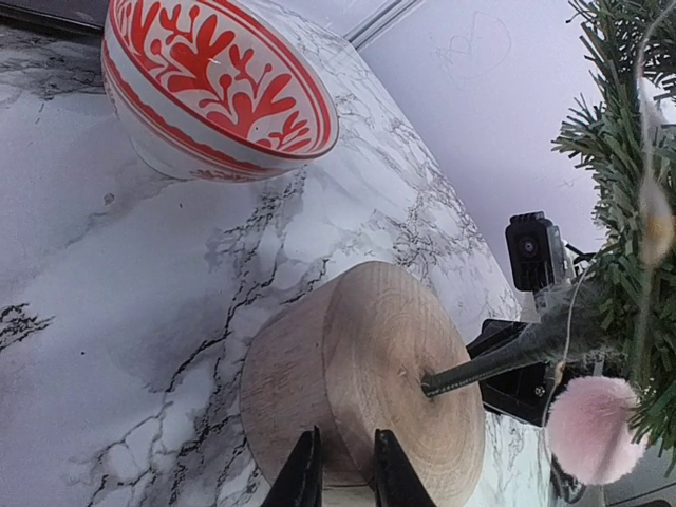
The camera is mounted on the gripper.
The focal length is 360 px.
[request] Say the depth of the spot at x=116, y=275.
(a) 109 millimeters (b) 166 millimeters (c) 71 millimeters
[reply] a
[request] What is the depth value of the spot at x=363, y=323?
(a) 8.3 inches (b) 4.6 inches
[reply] b
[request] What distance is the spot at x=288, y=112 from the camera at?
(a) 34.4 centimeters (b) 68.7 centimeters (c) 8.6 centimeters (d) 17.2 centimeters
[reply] d
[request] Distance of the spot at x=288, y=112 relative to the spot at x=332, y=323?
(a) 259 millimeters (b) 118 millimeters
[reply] b
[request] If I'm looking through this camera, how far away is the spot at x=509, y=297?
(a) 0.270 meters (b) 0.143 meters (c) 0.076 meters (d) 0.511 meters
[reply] d
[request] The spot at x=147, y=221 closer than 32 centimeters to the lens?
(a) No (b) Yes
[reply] b
